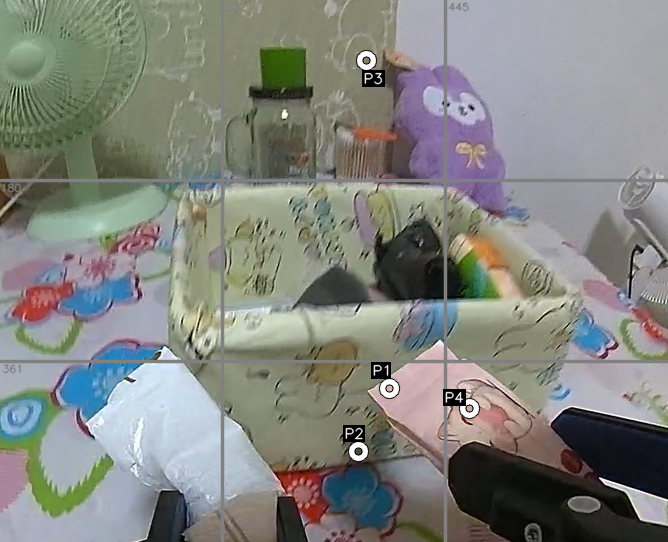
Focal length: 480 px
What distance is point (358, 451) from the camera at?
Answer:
Close to 225 mm.
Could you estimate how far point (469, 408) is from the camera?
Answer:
It's about 136 mm away.
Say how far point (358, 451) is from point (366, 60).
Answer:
roughly 573 mm
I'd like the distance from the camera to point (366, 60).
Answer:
Maybe 644 mm.
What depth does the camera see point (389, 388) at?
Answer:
It's 140 mm away.
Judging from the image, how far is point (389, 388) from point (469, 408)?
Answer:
Estimated: 25 mm.
